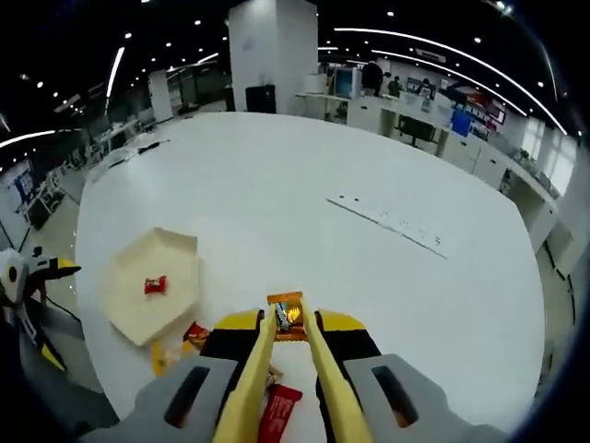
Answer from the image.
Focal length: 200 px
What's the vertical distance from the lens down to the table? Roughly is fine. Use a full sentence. The lens's height over the table is 10 in.
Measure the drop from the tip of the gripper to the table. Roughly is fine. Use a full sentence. The tool tip's height over the table is 5 in.
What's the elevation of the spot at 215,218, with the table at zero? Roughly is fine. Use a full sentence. The spot at 215,218 is 0 in above the table.
